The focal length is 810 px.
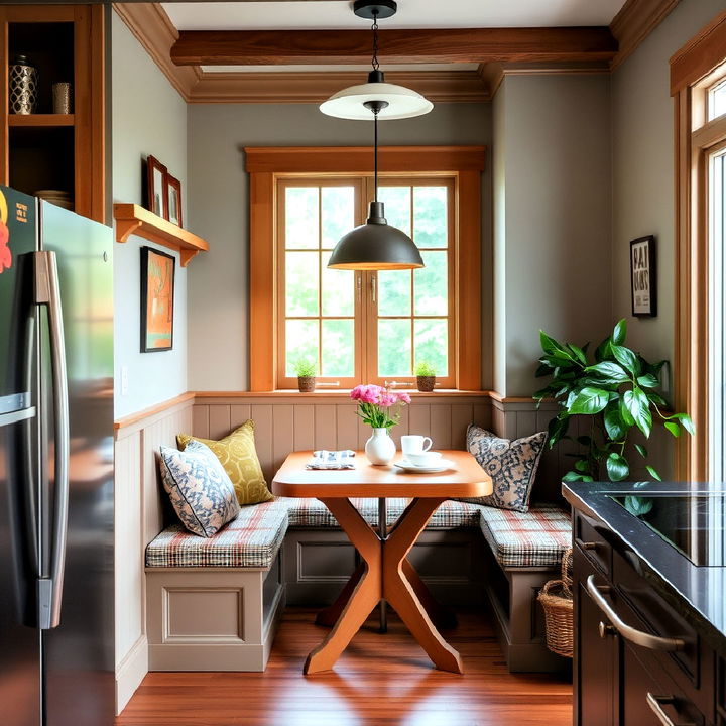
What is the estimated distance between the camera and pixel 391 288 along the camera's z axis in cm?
466

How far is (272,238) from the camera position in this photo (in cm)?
460

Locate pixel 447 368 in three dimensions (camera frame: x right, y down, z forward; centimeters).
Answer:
(49, 3, 469)

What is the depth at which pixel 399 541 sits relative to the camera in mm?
3486

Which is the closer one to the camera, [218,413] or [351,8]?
[351,8]

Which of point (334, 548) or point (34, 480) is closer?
point (34, 480)

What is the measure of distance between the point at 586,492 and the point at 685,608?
841mm

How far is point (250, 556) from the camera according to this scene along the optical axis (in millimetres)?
3402

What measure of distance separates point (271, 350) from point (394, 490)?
1.61 m

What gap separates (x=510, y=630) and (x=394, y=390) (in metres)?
1.62

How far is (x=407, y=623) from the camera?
3465mm

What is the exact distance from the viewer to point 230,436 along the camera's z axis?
4410 millimetres

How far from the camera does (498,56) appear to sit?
12.6 ft

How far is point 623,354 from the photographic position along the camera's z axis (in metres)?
3.40

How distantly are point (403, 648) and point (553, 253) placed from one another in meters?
2.08

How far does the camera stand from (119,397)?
10.5 ft

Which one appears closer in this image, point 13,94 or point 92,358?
point 92,358

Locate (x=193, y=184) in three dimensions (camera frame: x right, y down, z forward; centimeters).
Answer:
(-96, -101, 457)

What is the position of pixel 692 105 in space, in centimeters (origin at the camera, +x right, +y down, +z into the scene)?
(125, -98, 308)

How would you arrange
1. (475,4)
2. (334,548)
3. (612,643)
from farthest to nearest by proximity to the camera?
(334,548)
(475,4)
(612,643)

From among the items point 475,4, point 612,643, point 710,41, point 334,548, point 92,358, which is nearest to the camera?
point 612,643

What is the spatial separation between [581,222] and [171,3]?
87.2 inches

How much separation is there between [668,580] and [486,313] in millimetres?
3327
